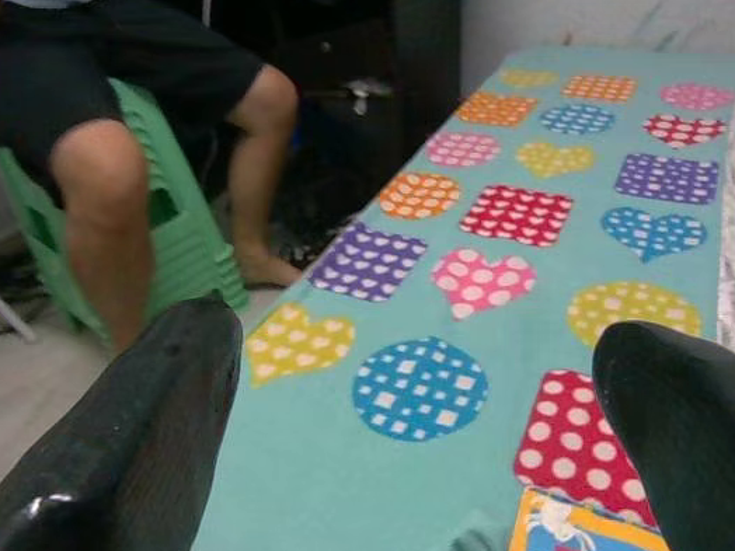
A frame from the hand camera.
Is the distance from the camera to the spot at <575, 506> greater than the distance to the spot at <420, 223>? (Y/N)
Answer: N
Is the distance from the camera to the spot at <706, 415> greater than the distance to the spot at <671, 121>? (Y/N)
Answer: N
Is the distance from the camera to the spot at <659, 464> greater than the distance to the spot at <265, 118>? (Y/N)
Answer: N
Measure the straight-line distance from the spot at <420, 223> to the spot at <100, 48>. No need to be exact.
Answer: Approx. 64 centimeters
The spot at <100, 48> is how far from the camera? No need to be exact.
Answer: Approx. 100 centimeters
